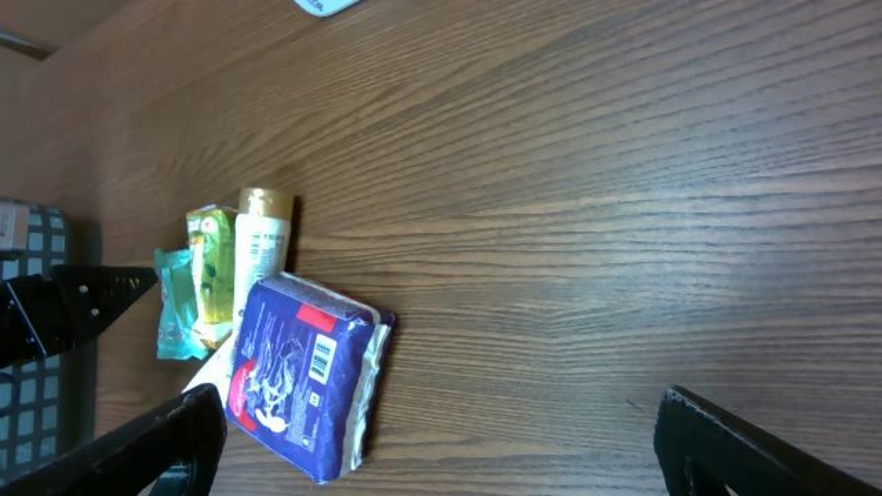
**Left or right in the image: which way should the purple pack be moved to line up with the gripper? Format: JSON**
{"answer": "right"}

**Moving the gripper 40 cm ahead, are its fingertips left short of the green packet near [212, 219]? Format: JSON**
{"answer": false}

**Will a move to the left bring the gripper farther from the green packet? Format: JSON**
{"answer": false}

**Determine whether a 9 cm forward translation of the gripper leaves the fingertips short of the point level with the purple pack. Format: JSON**
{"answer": true}

**The green packet won't move. To reach it, does the purple pack go up or down in the image? Format: JSON**
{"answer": "up"}

